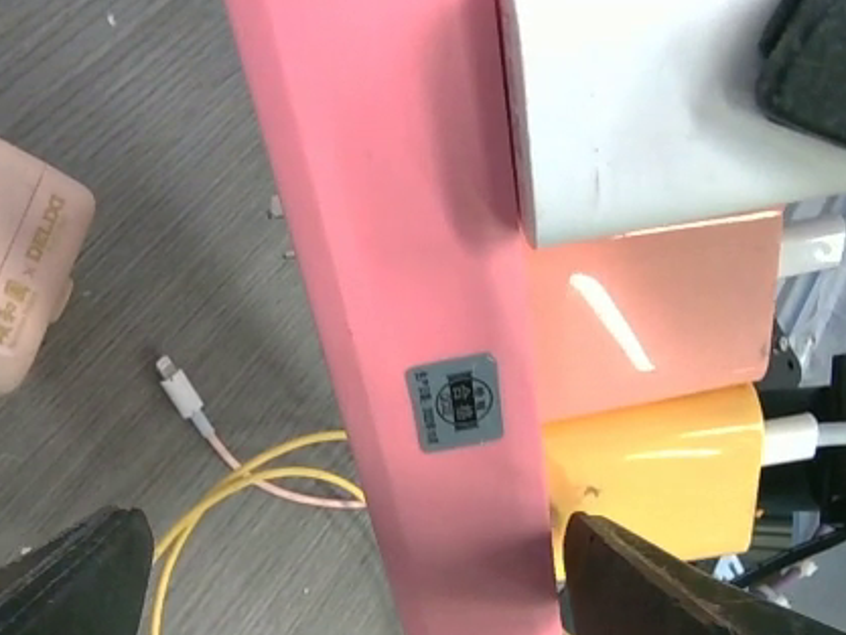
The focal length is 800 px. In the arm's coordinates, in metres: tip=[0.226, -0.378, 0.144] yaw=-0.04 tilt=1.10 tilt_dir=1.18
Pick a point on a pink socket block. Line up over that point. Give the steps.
Pink socket block: at (368, 43)
Spot straight below the gripper: (355, 532)
Error right in the image ~ -0.036 m
Error up in the image ~ 0.054 m
Image right, in the arm's axes = (cos(yaw), sin(yaw)) = (cos(-0.04), sin(-0.04)) = (0.999, -0.040)
Image up, in the arm's axes = (-sin(yaw), cos(yaw)) = (0.040, 0.999)
Move = error right * image right + error up * image up = -0.036 * (0.999, -0.040) + 0.054 * (0.040, 0.999) = (-0.034, 0.055) m
Goal = tip + move = (0.226, -0.378) + (-0.034, 0.055) = (0.192, -0.323) m
Distance to move = sqrt((-0.034)**2 + 0.055**2) = 0.065 m
Lined up already (within 0.02 m)? 0.065 >= 0.02, so no
